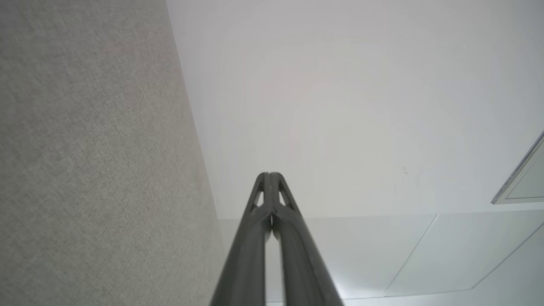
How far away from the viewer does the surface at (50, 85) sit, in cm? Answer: 12.5
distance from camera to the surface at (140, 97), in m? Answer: 0.203
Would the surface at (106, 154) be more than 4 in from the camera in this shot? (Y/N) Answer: Y.
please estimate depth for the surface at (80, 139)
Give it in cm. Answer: 14.3
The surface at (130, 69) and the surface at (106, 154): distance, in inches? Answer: 3.3
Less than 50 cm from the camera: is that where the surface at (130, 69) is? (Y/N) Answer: Y.
